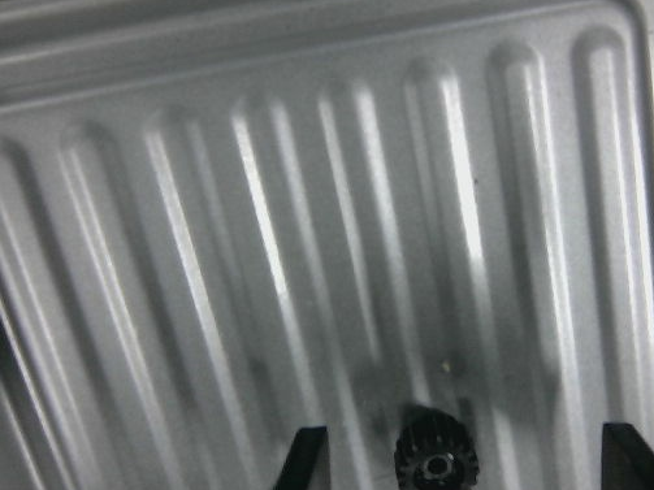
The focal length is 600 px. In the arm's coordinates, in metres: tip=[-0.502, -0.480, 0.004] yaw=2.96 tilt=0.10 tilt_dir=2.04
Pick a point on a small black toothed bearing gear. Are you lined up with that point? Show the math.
Small black toothed bearing gear: pixel (437, 467)
Going straight down, the gripper lands at: (463, 451)
Error right in the picture ≈ -0.007 m
Error up in the picture ≈ -0.003 m
Picture right, in the arm's axes = (cos(yaw), sin(yaw)) = (cos(2.96), sin(2.96)) = (-0.984, 0.181)
Picture up, in the arm's axes = (-sin(yaw), cos(yaw)) = (-0.181, -0.984)
Move = error right × picture right + error up × picture up = -0.007 × (-0.984, 0.181) + (-0.003) × (-0.181, -0.984) = (0.007, 0.002) m
Goal = tip + move = (-0.502, -0.480) + (0.007, 0.002) = (-0.495, -0.478) m
Length of the move = √(0.007² + 0.002²) = 0.007 m
Lined up (within 0.02 m)? 0.007 < 0.02, so yes
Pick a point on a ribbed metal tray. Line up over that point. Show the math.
Ribbed metal tray: pixel (340, 182)
Going straight down, the gripper lands at: (463, 451)
Error right in the picture ≈ -0.028 m
Error up in the picture ≈ 0.072 m
Picture right, in the arm's axes = (cos(yaw), sin(yaw)) = (cos(2.96), sin(2.96)) = (-0.984, 0.181)
Picture up, in the arm's axes = (-sin(yaw), cos(yaw)) = (-0.181, -0.984)
Move = error right × picture right + error up × picture up = -0.028 × (-0.984, 0.181) + 0.072 × (-0.181, -0.984) = (0.015, -0.076) m
Goal = tip + move = (-0.502, -0.480) + (0.015, -0.076) = (-0.487, -0.556) m
Length of the move = √(0.015² + (-0.076)²) = 0.077 m
Already lined up (within 0.02 m)? 0.077 ≥ 0.02, so no
